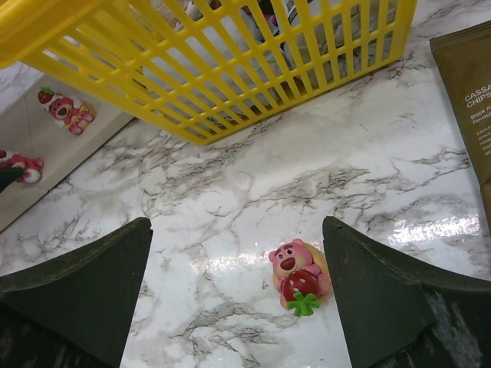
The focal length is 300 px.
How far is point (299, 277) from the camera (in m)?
0.24
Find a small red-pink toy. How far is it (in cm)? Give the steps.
Location: (74, 113)
Opposite edges: (56, 120), (72, 96)
Apparent size = √((72 − 56)² + (120 − 96)²) = 29 px
Physical size ≈ 4.2 cm
Distance from the camera = focal length × physical size ÷ apparent size = 300 × 4.2 ÷ 29 = 43.4 cm
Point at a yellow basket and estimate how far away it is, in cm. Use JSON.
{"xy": [103, 46], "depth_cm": 21.3}
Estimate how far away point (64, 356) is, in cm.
8.0
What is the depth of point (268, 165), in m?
0.34
